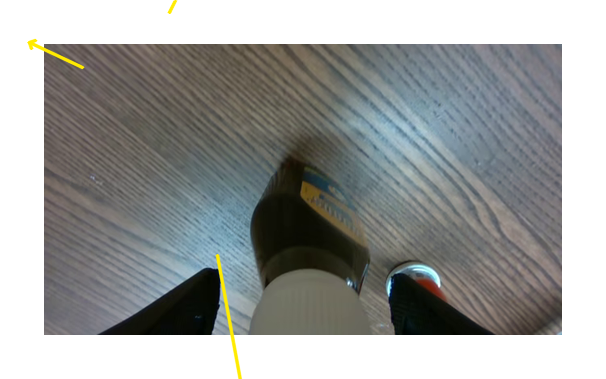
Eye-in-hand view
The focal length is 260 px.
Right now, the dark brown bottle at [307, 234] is twenty-three millimetres from the gripper tips.
